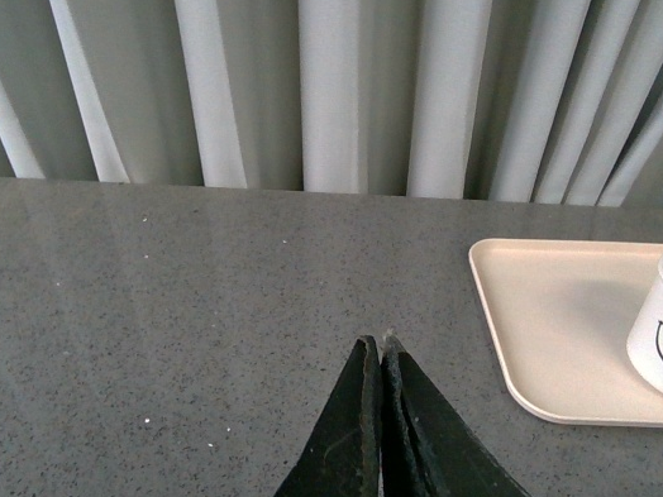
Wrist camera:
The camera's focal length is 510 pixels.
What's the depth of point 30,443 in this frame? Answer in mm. 336 millimetres.
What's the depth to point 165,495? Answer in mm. 308 millimetres.
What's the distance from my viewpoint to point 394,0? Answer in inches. 21.0 inches.
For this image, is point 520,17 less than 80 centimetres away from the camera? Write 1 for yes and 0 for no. 1
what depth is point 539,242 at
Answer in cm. 53.0 centimetres.
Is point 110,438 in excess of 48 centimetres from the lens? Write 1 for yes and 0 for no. 0
